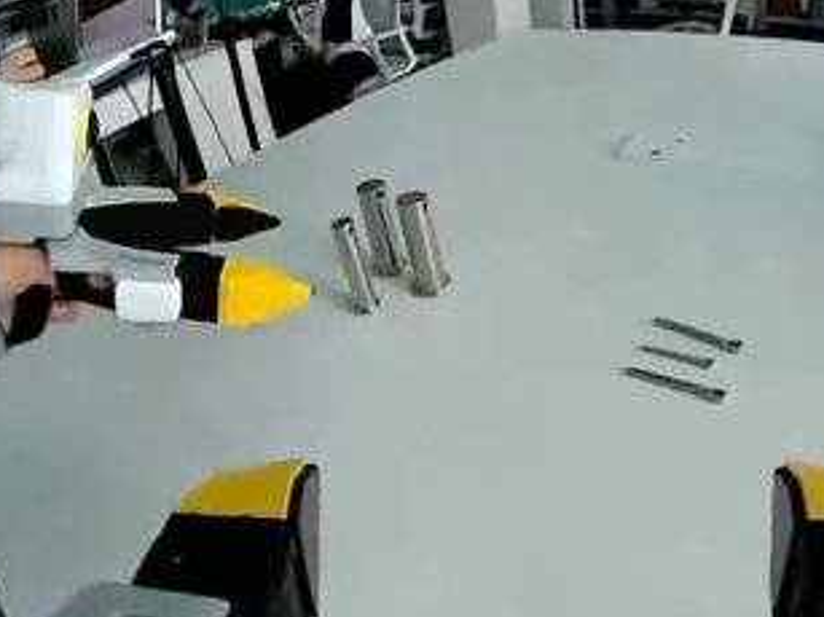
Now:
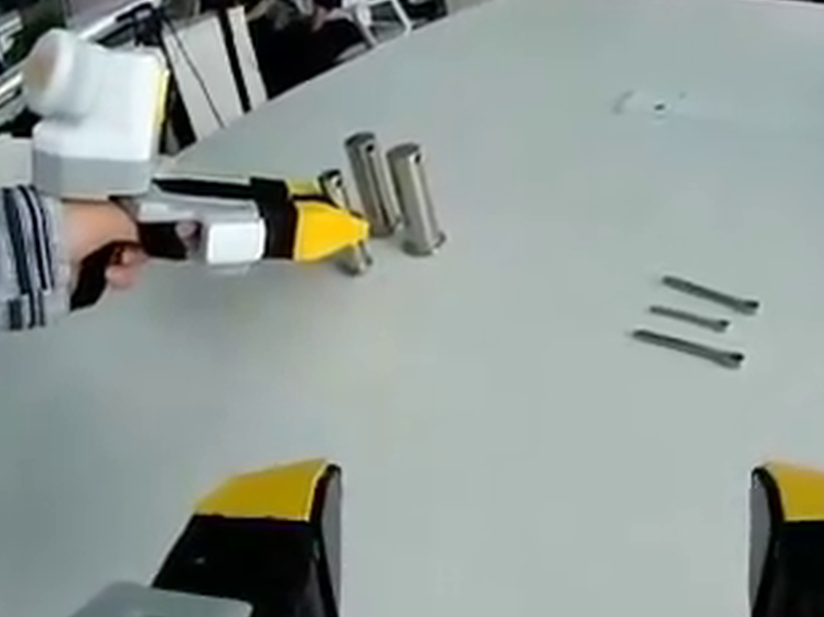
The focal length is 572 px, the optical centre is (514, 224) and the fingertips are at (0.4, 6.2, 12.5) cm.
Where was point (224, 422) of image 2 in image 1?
[233, 448]
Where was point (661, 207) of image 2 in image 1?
[654, 252]
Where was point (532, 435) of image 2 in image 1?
[529, 464]
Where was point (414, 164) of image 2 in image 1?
[421, 211]
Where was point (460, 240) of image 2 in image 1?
[464, 281]
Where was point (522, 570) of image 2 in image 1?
[518, 586]
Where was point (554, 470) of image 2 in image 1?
[549, 496]
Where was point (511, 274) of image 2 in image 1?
[511, 315]
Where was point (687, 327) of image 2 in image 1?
[674, 365]
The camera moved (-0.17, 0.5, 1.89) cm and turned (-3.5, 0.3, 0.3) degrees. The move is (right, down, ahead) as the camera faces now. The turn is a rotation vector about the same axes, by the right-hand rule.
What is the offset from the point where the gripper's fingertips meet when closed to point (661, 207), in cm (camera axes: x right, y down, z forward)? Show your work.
Same point in image 1: (654, 252)
Lens distortion: small
Without the rotation = (654, 252) rotated by (3.5, -0.3, -0.3) degrees = (651, 216)
Disparity in x = 651 - 661 = -10 px
Pixels from centre = 651 - 514 = 137 px
Depth = (focal length * move right - pixels from centre * move ahead) / disparity = (572 * (-0.17) - 137 * 1.89) / (-10) = (-97.24 - 258.93) / (-10) = -356.17 / (-10) = 35.6 cm
Right of the camera ~ 9.4 cm
Down from the camera ~ -1.1 cm
From the fingertips = (right, down, depth) - fingertips = (9.4, -1.1, 35.6) - (0.4, 6.2, 12.5) = (9.0, -7.3, 23.1) cm
Between the fingers? no
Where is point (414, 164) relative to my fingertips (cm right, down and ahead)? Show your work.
Same point in image 1: (421, 211)
Lens distortion: too large to triangulate
Depth ~ 31.6 cm
Right of the camera = (x - centre x) * depth / focal length = (414 - 514) * 31.6 / 572 = -5.5 cm
Down from the camera = (y - centre y) * depth / focal length = (164 - 224) * 31.6 / 572 = -3.3 cm
From the fingertips = (right, down, depth) - fingertips = (-5.5, -3.3, 31.6) - (0.4, 6.2, 12.5) = (-5.9, -9.5, 19.1) cm
Between the fingers? no
